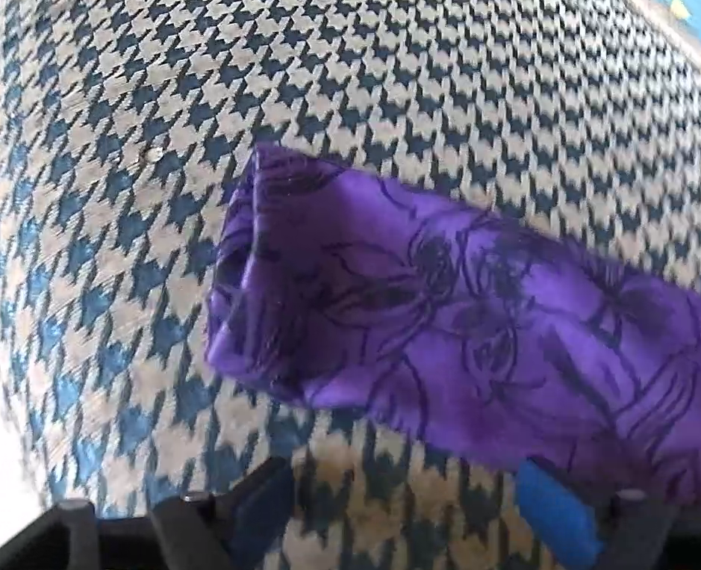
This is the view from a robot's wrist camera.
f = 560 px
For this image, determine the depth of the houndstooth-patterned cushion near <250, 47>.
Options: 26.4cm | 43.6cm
26.4cm
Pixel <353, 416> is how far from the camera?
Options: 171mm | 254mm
171mm
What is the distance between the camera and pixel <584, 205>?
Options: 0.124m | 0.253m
0.253m
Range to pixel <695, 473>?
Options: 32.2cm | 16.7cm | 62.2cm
16.7cm
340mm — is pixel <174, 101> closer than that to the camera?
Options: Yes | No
Yes
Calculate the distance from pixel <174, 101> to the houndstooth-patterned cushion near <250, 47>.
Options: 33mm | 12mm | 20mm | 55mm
55mm
